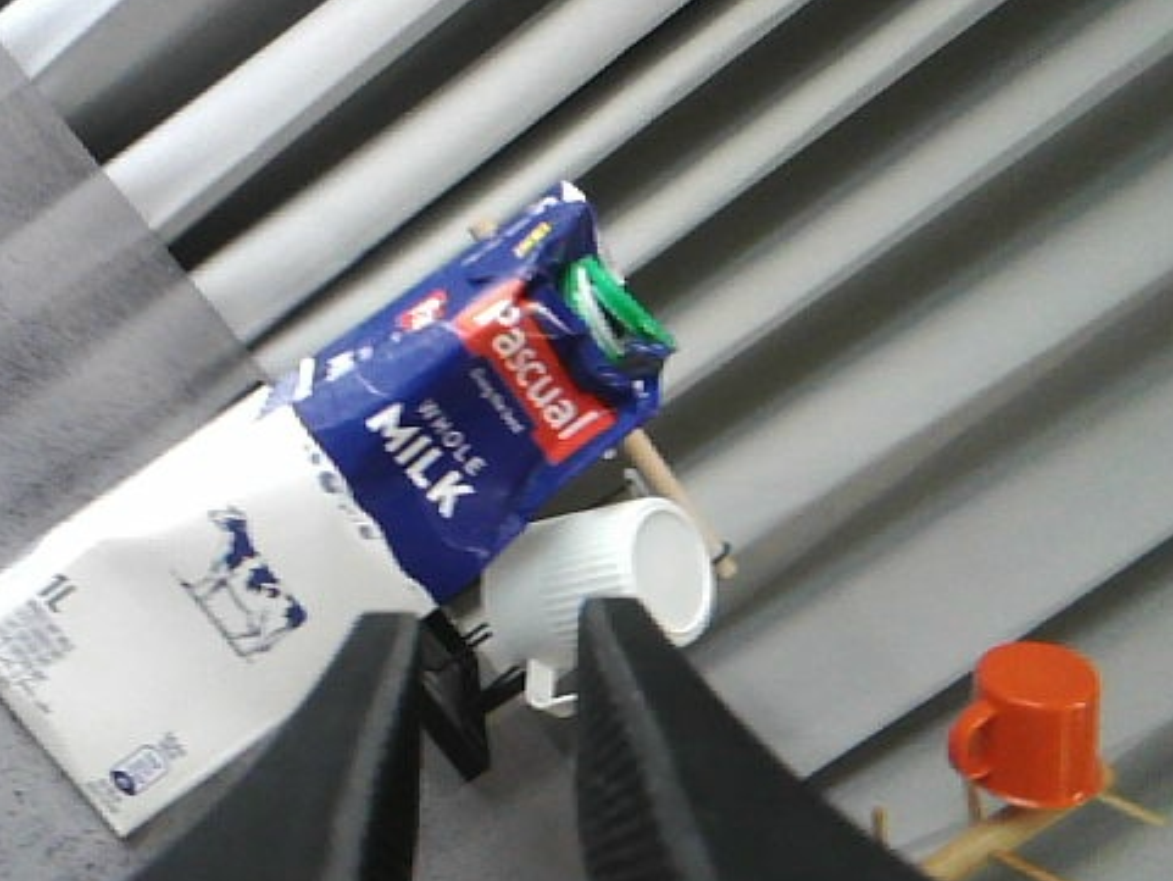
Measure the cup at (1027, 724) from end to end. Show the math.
Actual size ~ 9.2 cm
Opposite edges: (1027, 643), (1027, 806)
Size in the image = 806 - 643 = 163 px
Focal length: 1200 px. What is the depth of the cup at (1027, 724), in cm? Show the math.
Distance = focal length * actual size / size in the image = 1200 * 9.2 / 163 = 67.7 cm
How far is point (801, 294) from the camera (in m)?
0.79
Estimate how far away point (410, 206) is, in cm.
75.9
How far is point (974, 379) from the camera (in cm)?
81.0
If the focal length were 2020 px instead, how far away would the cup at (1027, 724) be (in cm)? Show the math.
Distance = focal length * actual size / size in the image = 2020 * 9.2 / 163 = 114.0 cm
